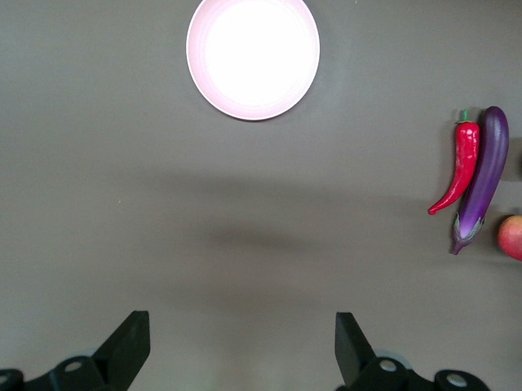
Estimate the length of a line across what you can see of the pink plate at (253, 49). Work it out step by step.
Actual size ≈ 19.5 cm
Edges: (188, 60), (318, 60)
Apparent size = 318 - 188 = 130 px
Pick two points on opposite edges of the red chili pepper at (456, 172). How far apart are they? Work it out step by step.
Actual size ≈ 14.1 cm
Edges: (445, 207), (474, 122)
Apparent size = √((474 - 445)² + (207 - 122)²) = 90 px
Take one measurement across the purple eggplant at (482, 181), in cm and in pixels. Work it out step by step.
Actual size ≈ 22.3 cm
Edges: (466, 245), (501, 109)
Apparent size = √((501 - 466)² + (245 - 109)²) = 140 px
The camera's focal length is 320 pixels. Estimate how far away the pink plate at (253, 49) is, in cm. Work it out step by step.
Depth = focal length · actual size / apparent size = 320 · 19.5 / 130 = 48.0 cm
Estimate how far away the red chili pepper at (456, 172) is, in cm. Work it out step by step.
Depth = focal length · actual size / apparent size = 320 · 14.1 / 90 = 50.1 cm
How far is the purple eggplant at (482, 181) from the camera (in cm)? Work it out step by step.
Depth = focal length · actual size / apparent size = 320 · 22.3 / 140 = 51.0 cm
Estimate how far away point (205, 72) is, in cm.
48.1
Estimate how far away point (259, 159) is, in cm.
52.8
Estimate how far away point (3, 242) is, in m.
0.569
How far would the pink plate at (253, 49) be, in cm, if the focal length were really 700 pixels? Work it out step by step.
Depth = focal length · actual size / apparent size = 700 · 19.5 / 130 = 105.0 cm
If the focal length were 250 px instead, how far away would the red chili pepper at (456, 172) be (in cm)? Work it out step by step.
Depth = focal length · actual size / apparent size = 250 · 14.1 / 90 = 39.2 cm
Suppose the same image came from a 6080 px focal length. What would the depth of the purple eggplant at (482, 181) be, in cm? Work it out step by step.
Depth = focal length · actual size / apparent size = 6080 · 22.3 / 140 = 968.5 cm
